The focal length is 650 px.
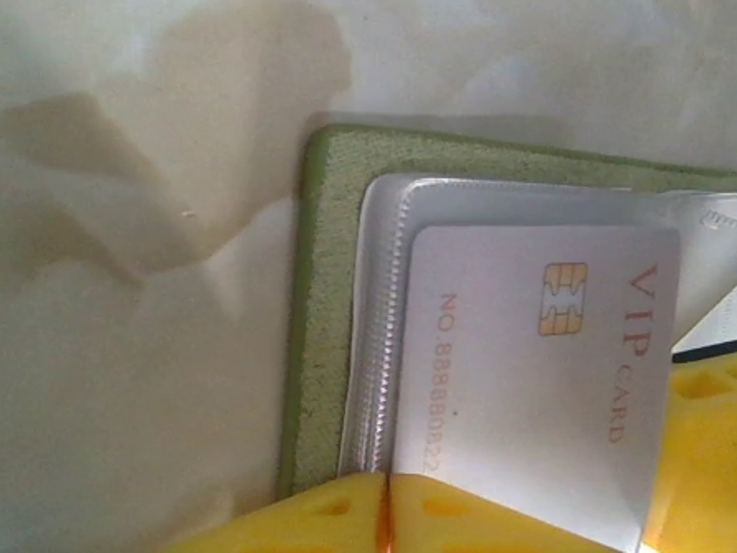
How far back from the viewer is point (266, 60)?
73 millimetres

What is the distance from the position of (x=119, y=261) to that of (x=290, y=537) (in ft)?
0.115

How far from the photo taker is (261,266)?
7.9cm

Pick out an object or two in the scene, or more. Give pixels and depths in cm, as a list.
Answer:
- pale card (524, 362): 10.0 cm
- translucent sleeve (384, 314): 8.6 cm

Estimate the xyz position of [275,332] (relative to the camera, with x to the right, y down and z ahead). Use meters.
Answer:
(-0.012, 0.007, 0.082)

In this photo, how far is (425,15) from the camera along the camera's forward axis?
3.40 inches

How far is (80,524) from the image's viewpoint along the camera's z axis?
72 millimetres

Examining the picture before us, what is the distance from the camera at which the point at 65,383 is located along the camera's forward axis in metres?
0.067

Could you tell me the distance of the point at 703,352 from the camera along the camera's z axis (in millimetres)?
142

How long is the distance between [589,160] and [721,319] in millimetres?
77

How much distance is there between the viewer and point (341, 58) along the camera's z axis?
79 mm

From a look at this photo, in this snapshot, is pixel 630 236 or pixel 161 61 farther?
pixel 630 236

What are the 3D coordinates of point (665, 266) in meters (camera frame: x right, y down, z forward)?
(0.053, -0.002, 0.114)

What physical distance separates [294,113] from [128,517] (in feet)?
0.167

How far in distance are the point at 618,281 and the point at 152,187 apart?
0.076 meters

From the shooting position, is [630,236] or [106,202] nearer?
[106,202]

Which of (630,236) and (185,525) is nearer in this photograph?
(185,525)

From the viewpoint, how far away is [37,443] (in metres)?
0.067
